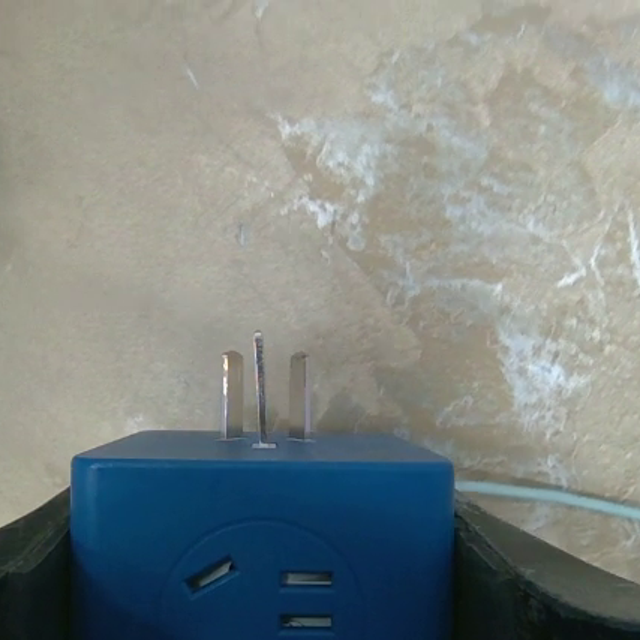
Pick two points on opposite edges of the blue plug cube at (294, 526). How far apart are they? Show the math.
Real size ≈ 5.8 cm
Endpoints: (71, 526), (451, 526)
Apparent size = 451 - 71 = 380 px
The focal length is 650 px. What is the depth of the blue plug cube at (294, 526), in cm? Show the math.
Distance = focal length * real size / apparent size = 650 * 5.8 / 380 = 9.9 cm
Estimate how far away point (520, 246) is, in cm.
16.6
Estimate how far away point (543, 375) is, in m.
0.17
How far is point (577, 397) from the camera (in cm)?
16.8
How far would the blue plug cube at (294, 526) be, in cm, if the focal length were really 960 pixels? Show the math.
Distance = focal length * real size / apparent size = 960 * 5.8 / 380 = 14.7 cm
